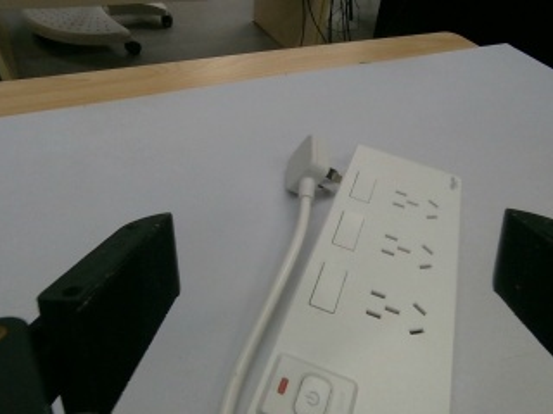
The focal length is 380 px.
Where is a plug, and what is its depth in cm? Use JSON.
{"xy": [308, 166], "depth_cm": 26.0}
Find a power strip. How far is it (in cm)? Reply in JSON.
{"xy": [360, 359], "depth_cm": 17.7}
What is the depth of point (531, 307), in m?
0.086
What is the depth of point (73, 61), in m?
1.558
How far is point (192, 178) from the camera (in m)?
0.280
